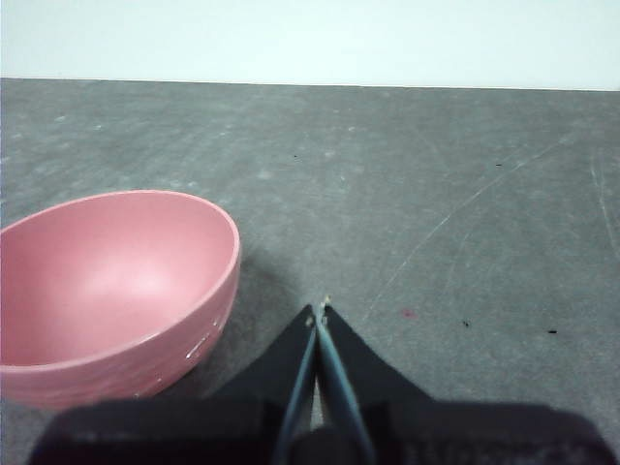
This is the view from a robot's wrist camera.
measured distance the point at column 9, row 280 to the red bowl at pixel column 111, row 292 = 2.3 inches
the point at column 9, row 280 depth estimate = 9.8 inches
sensor-to-red bowl at pixel column 111, row 292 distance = 11.5 inches
the point at column 69, row 229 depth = 11.1 inches
closest between the point at column 487, row 209 and the point at column 552, row 309 = the point at column 552, row 309
distance camera to the point at column 488, row 279 = 12.6 inches
estimated depth of the point at column 134, row 30 = 29.7 inches
the point at column 498, row 69 distance to camera = 27.7 inches
